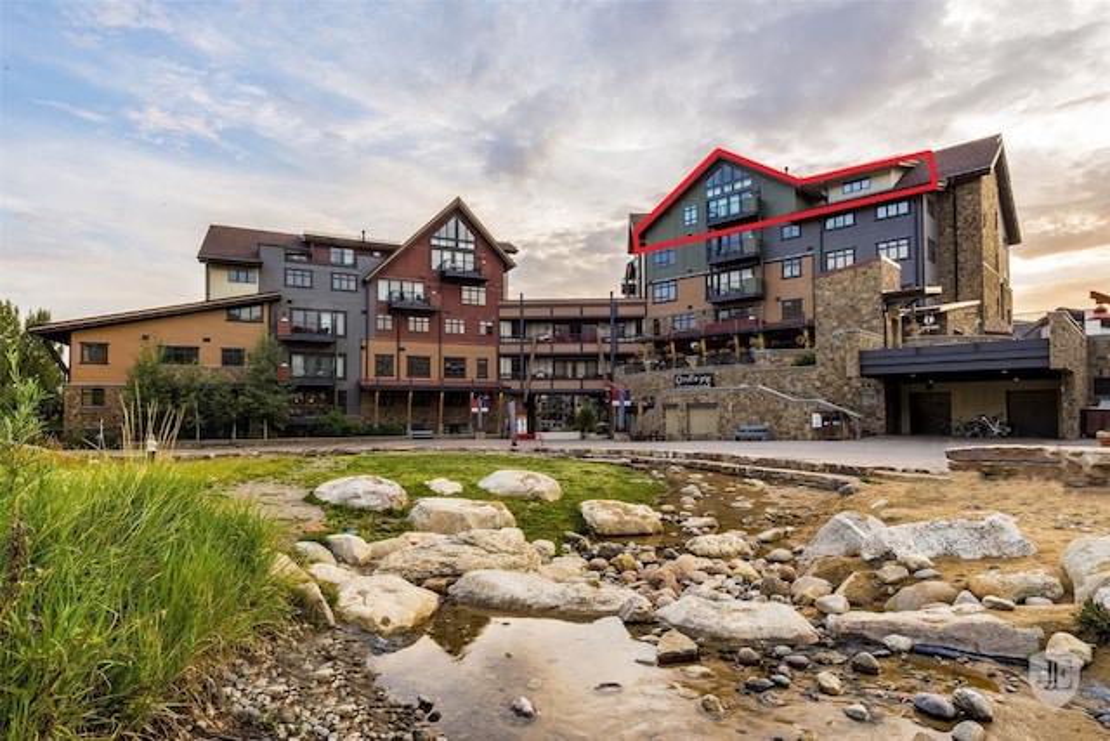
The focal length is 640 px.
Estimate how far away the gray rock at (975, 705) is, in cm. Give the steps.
Edges: (952, 694), (993, 714)
Real span: about 34.0 cm
Apparent span = sqrt((993 - 952)^2 + (714 - 694)^2) = 46 px
Depth = focal length * real span / apparent span = 640 * 34.0 / 46 = 473.0 cm
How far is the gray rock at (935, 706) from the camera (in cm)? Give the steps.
Edges: (912, 702), (958, 710)
Real span: about 34.3 cm
Apparent span = sqrt((958 - 912)^2 + (710 - 702)^2) = 47 px
Depth = focal length * real span / apparent span = 640 * 34.3 / 47 = 467.1 cm
